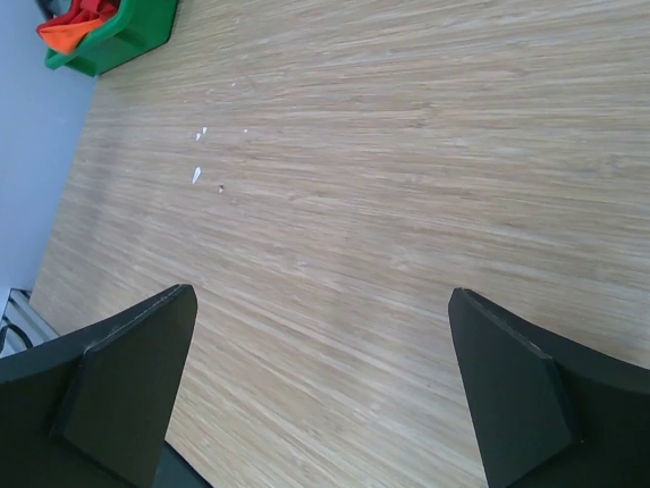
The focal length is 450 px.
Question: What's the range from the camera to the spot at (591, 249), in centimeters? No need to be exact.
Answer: 19 cm

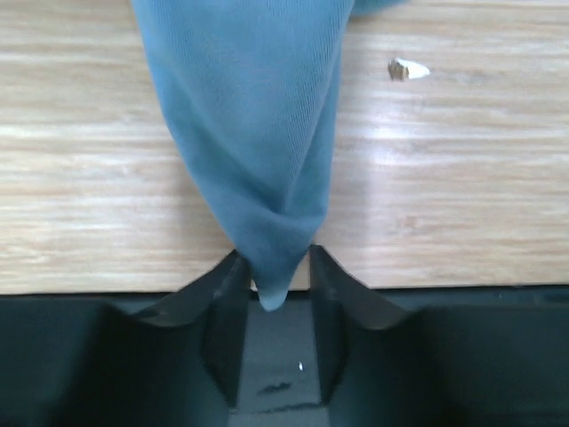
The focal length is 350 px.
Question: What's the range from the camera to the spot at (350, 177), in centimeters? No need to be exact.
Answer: 15 cm

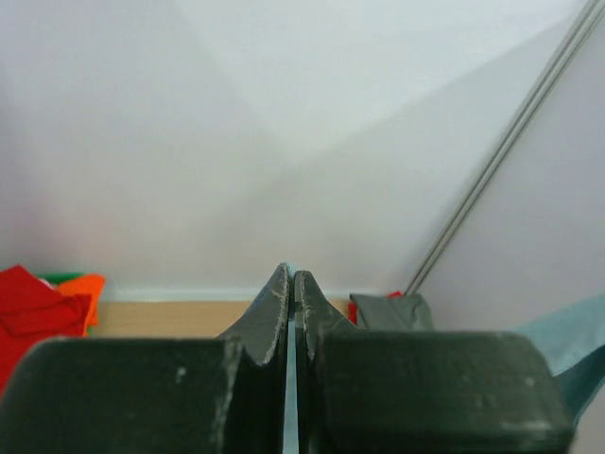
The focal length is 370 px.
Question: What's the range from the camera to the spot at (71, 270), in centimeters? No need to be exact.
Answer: 81 cm

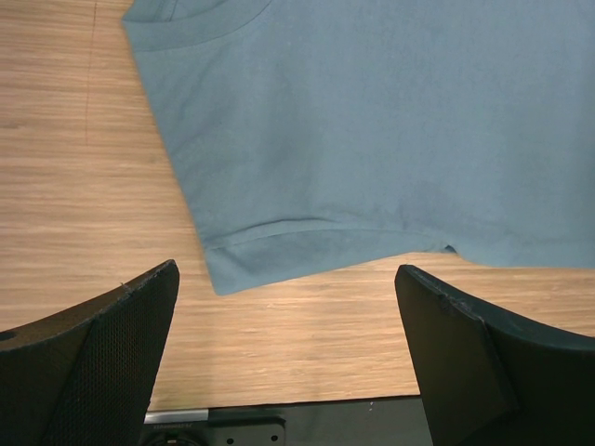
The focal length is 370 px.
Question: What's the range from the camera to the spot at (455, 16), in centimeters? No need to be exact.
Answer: 30 cm

